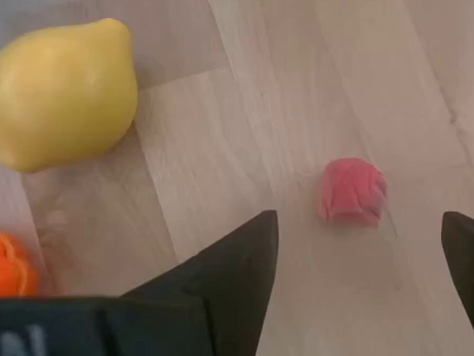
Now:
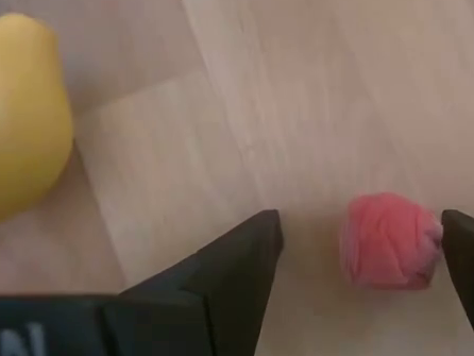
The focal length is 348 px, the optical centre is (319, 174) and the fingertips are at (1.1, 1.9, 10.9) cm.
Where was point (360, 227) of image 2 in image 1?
[333, 178]
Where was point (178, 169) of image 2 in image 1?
[205, 137]
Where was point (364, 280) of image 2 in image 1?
[334, 211]
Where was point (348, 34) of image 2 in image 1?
[333, 50]
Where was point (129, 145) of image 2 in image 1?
[171, 116]
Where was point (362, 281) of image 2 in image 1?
[334, 212]
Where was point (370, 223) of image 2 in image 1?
[340, 176]
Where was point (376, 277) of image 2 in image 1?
[343, 210]
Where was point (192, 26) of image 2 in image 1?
[221, 34]
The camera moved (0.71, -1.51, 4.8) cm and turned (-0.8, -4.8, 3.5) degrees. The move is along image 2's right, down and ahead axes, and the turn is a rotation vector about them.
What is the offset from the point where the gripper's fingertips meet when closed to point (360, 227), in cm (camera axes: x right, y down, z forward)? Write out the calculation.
Same point in image 1: (333, 178)
Lens distortion: small
With the camera's turn undone = (333, 178) rotated by (0.8, 4.8, -3.5) degrees = (362, 171)
Shift in y = 171 - 227 = -56 px
Pixels from centre = 171 - 174 = -3 px
Depth = (focal length * move down - pixels from centre * move ahead) / shift = (348 * (-1.51) - (-3) * 4.8) / (-56) = (-525.48 - (-14.4)) / (-56) = -511.08 / (-56) = 9.1 cm
Right of the camera = (x - centre x) * depth / focal length = (360 - 319) * 9.1 / 348 = 1.1 cm
Down from the camera = (y - centre y) * depth / focal length = (227 - 174) * 9.1 / 348 = 1.4 cm
Offset = (right, down, depth) - fingertips = (1.1, 1.4, 9.1) - (1.1, 1.9, 10.9) = (0.0, -0.5, -1.8) cm
Would closing now pinch that exact spot? maybe
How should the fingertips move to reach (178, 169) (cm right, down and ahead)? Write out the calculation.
Same point in image 1: (205, 137)
Lens distortion: small
With the camera's turn undone = (205, 137) rotated by (0.8, 4.8, -3.5) degrees = (234, 139)
Shift in x = 234 - 178 = 56 px
Pixels from centre = 234 - 319 = -85 px
Depth = (focal length * move right - pixels from centre * move ahead) / shift = (348 * 0.71 - (-85) * 4.8) / 56 = (247.08 - (-408)) / 56 = 655.08 / 56 = 11.7 cm
Right of the camera = (x - centre x) * depth / focal length = (178 - 319) * 11.7 / 348 = -4.7 cm
Down from the camera = (y - centre y) * depth / focal length = (169 - 174) * 11.7 / 348 = -0.2 cm
Offset = (right, down, depth) - fingertips = (-4.7, -0.2, 11.7) - (1.1, 1.9, 10.9) = (-5.8, -2.1, 0.8) cm
Would closing now pinch that exact spot? no
